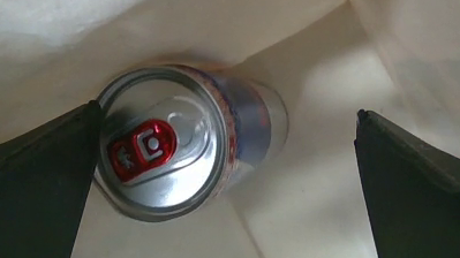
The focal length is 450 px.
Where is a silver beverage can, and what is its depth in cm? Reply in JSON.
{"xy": [186, 129], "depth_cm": 14.3}
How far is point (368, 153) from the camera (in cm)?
13.1
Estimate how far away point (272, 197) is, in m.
0.268
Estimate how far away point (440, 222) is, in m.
0.083
